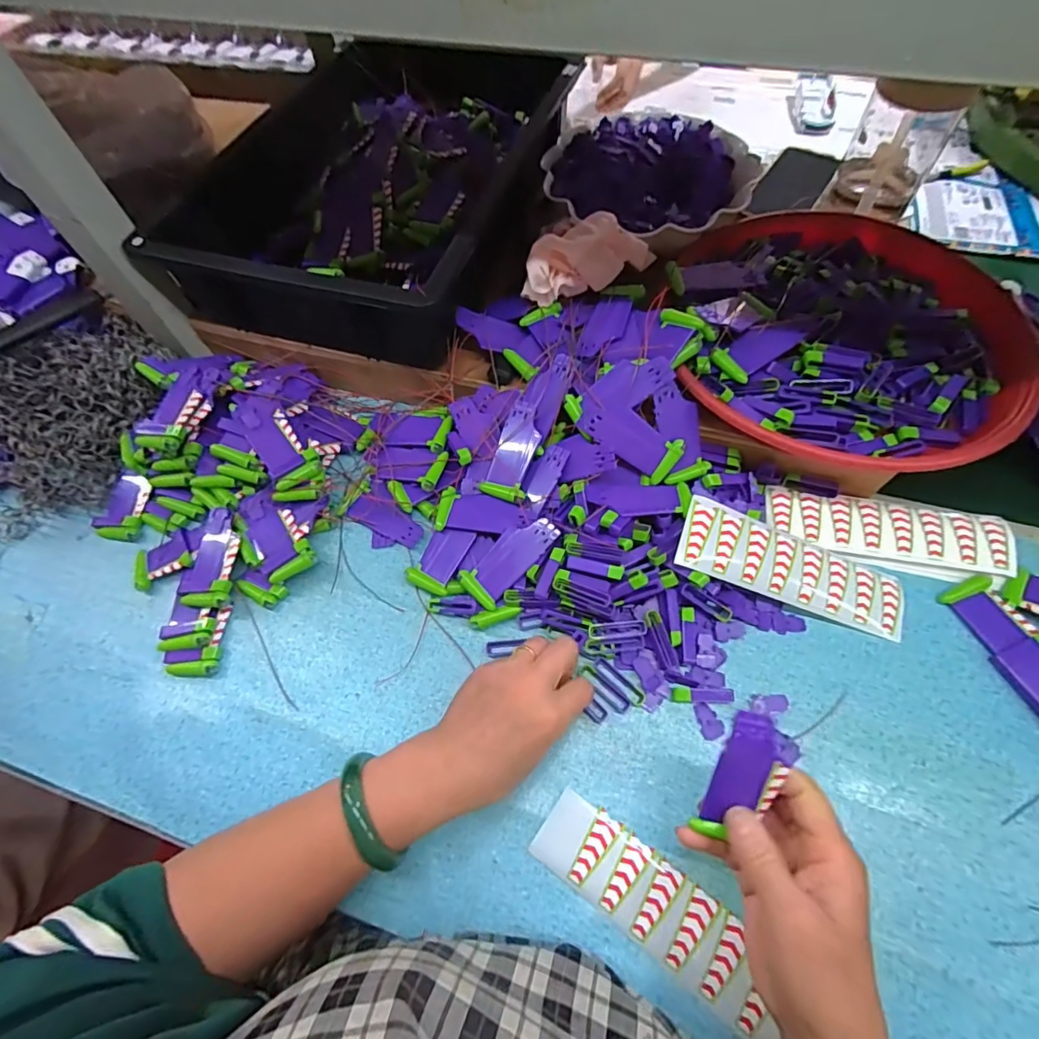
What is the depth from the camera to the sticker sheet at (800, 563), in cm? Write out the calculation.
Edges: (682, 528), (903, 609)
Actual size across the view ~ 19.3 cm
Size in pixels = sqrt((903 - 682)**2 + (609 - 528)**2) = 235 px
Focal length ~ 510 px
Depth = focal length * actual size / size in pixels = 510 * 19.3 / 235 = 41.9 cm
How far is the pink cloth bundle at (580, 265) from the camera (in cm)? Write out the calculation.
Edges: (521, 295), (645, 243)
Actual size across the view ~ 12.3 cm
Size in pixels = sqrt((645 - 521)**2 + (295 - 243)**2) = 134 px
Depth = focal length * actual size / size in pixels = 510 * 12.3 / 134 = 46.8 cm
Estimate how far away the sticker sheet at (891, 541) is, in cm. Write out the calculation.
Edges: (765, 511), (1017, 557)
Actual size across the view ~ 22.3 cm
Size in pixels = sqrt((1017 - 765)**2 + (557 - 511)**2) = 256 px
Depth = focal length * actual size / size in pixels = 510 * 22.3 / 256 = 44.4 cm
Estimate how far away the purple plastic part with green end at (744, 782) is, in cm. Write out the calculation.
Edges: (769, 716), (714, 839)
Actual size across the view ~ 7.6 cm
Size in pixels = sqrt((769 - 714)**2 + (839 - 716)**2) = 135 px
Depth = focal length * actual size / size in pixels = 510 * 7.6 / 135 = 28.7 cm
